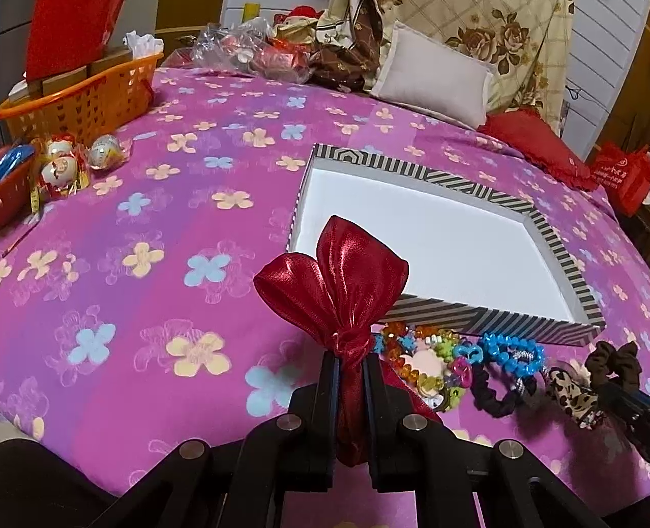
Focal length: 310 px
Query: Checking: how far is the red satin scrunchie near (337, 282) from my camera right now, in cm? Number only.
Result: 12.7
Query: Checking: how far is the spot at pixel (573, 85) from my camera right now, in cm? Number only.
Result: 87.4
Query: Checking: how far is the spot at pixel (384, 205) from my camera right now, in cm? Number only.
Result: 35.1
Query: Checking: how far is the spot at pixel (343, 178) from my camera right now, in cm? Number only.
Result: 37.6
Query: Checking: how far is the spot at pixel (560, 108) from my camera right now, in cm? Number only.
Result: 85.0
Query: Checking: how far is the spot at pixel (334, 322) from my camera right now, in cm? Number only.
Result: 11.8
